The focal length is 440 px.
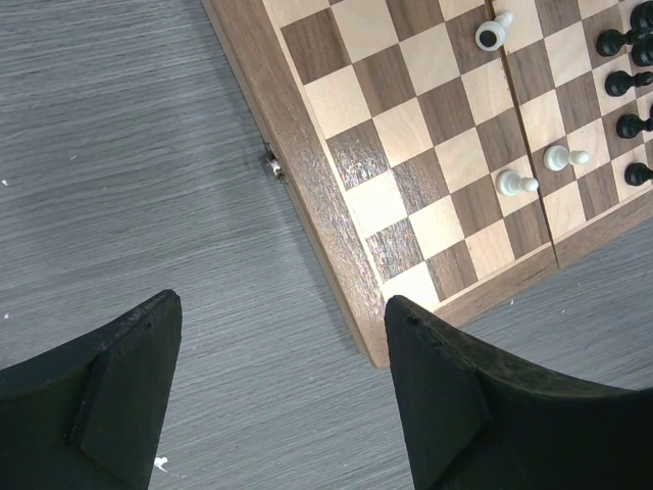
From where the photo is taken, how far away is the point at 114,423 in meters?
0.089

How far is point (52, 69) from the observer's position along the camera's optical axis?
0.214 m

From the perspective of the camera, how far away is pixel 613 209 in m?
0.318

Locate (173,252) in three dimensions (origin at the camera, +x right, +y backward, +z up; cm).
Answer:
(-8.9, -25.1, -0.4)

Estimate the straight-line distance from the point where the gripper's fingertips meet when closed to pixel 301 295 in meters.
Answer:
0.134

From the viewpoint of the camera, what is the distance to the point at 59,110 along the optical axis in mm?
219

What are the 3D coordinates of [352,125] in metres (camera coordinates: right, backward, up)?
(0.014, -0.246, 0.066)

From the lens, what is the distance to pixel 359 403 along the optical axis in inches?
12.22

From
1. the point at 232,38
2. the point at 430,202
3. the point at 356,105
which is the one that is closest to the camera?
the point at 232,38

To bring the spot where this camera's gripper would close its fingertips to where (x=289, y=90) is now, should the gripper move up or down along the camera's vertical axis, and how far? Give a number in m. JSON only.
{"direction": "up", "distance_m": 0.100}

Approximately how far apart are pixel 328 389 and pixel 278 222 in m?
0.121

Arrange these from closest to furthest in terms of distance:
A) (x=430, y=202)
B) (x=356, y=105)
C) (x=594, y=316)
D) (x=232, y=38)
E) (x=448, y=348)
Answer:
(x=448, y=348) < (x=232, y=38) < (x=356, y=105) < (x=430, y=202) < (x=594, y=316)

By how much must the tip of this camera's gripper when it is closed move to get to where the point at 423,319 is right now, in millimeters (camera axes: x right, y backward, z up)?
(41, 32, 0)

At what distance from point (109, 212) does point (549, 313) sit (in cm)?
32.1

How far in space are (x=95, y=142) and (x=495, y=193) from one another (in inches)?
9.33

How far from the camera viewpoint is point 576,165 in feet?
0.989

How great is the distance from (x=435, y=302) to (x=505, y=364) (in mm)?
201

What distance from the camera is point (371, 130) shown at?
0.250 m

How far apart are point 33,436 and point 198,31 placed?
0.750 ft

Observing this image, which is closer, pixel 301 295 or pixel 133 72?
pixel 133 72

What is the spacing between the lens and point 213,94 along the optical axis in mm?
243

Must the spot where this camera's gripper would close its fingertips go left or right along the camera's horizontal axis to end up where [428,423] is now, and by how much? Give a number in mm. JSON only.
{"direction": "right", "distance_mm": 39}

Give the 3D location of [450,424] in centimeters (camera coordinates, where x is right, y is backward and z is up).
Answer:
(2.5, -9.1, -3.6)

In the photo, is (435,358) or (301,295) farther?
(301,295)

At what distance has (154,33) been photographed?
22.8cm

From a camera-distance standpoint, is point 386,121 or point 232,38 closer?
point 232,38

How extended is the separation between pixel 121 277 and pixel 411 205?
0.174 metres
